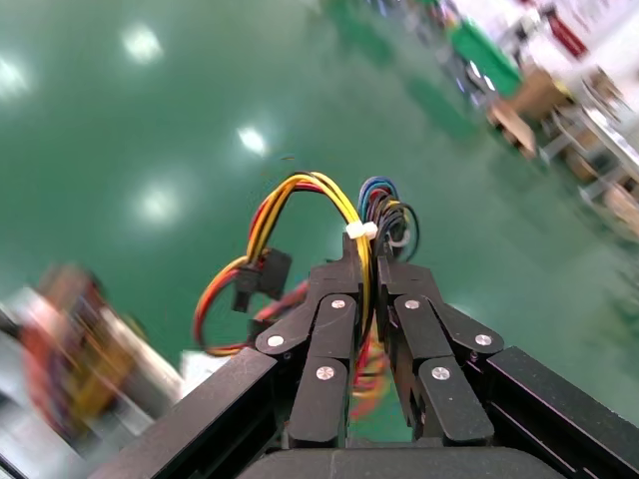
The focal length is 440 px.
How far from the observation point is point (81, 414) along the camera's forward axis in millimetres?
371

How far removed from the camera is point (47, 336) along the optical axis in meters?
0.35

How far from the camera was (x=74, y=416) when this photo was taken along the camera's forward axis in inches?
14.38

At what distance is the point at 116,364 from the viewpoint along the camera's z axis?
1.299 ft

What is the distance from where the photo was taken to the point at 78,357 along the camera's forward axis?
1.196 feet

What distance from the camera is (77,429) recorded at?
1.227 ft

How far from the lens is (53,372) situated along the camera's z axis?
1.135ft

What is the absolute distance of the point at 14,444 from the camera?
1.153 feet

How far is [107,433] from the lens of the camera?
0.39 metres
